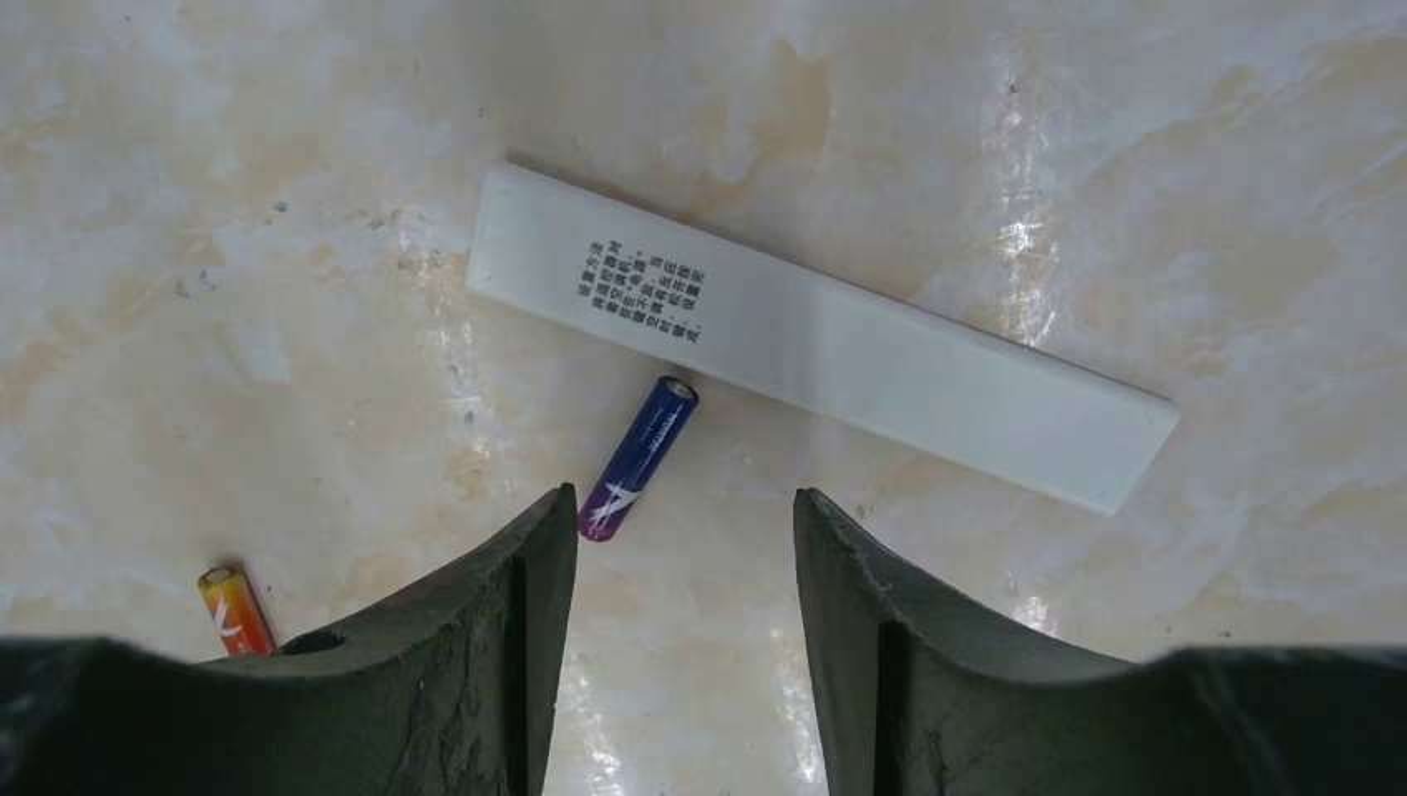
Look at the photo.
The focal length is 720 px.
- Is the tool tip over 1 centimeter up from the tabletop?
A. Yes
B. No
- A
